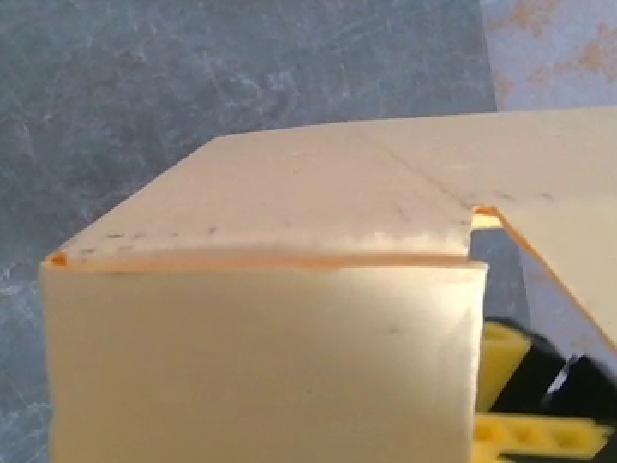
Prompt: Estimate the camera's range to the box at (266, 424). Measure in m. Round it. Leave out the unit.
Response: 0.06

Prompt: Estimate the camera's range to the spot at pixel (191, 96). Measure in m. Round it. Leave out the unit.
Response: 0.36

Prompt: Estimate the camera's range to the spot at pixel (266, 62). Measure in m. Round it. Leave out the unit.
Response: 0.42

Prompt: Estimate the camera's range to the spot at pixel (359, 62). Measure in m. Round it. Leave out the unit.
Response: 0.51

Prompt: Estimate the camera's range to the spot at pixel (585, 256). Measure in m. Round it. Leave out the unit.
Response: 0.07

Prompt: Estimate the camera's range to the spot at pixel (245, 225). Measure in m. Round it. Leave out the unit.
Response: 0.06

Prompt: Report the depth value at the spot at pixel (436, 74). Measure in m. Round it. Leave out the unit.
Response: 0.61

